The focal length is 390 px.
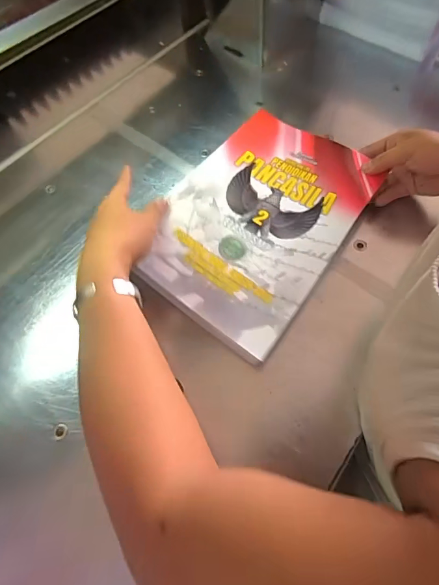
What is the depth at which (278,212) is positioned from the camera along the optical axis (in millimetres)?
493

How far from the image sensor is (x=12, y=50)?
0.494 metres

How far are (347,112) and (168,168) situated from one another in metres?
0.419

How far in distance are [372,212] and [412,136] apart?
0.110 metres

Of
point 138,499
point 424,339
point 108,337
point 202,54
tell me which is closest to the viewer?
point 424,339

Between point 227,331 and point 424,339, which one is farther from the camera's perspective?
point 227,331

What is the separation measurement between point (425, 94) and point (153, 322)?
1.999 ft

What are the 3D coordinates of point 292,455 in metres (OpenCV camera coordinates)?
(0.093, 0.195, 0.515)

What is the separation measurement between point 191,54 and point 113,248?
49.1 cm

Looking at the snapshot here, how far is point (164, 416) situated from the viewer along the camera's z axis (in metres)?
0.315

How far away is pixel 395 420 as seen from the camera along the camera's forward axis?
226 mm

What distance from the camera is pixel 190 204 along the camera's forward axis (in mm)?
495

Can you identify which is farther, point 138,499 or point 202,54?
point 202,54

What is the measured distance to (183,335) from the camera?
1.882 ft

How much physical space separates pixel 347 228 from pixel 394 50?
412 millimetres

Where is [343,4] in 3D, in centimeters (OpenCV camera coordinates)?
(22.0, -51.5, 61.4)

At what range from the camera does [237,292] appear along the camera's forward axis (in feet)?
1.505

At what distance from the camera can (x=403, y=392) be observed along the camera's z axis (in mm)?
225

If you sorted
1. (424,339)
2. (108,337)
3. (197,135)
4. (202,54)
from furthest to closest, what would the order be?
1. (202,54)
2. (197,135)
3. (108,337)
4. (424,339)

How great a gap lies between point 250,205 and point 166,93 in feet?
1.225

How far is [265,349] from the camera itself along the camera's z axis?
432 mm

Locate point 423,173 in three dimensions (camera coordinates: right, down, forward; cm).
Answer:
(25.3, -15.0, 45.5)

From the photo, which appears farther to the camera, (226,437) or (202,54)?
(202,54)
